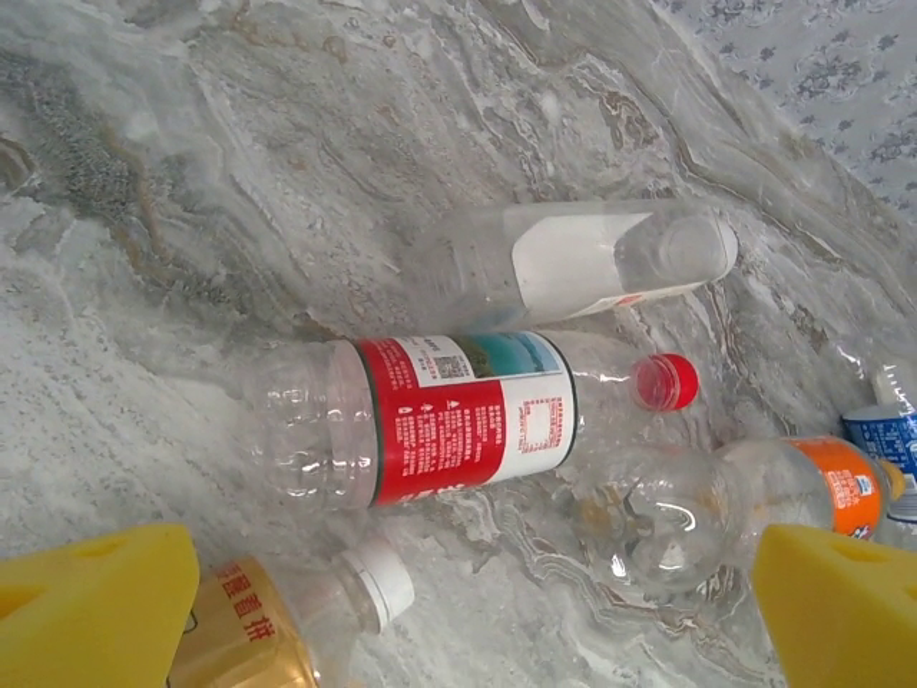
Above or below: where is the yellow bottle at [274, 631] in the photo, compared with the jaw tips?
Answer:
In the photo, the yellow bottle at [274, 631] is below the jaw tips.
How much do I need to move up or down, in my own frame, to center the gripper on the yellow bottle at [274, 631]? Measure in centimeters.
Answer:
A correction of 7.8 cm down.
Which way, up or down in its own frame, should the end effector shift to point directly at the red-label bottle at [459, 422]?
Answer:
The gripper should go down.
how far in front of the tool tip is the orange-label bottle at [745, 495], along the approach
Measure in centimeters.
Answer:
That'd be 16.0 cm.
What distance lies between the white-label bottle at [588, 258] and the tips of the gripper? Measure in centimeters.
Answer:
That's about 19.7 cm.
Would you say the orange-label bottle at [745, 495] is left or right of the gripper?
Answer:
Right, no doubt.
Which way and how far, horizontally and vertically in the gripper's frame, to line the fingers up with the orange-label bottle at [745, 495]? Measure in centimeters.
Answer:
Shift 14.2 cm right and 12.3 cm down.
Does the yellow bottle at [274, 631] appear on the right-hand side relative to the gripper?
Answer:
No
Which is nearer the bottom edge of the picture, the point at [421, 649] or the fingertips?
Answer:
The point at [421, 649] is nearer the bottom of the picture than the fingertips.
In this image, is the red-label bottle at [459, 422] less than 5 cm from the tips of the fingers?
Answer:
No
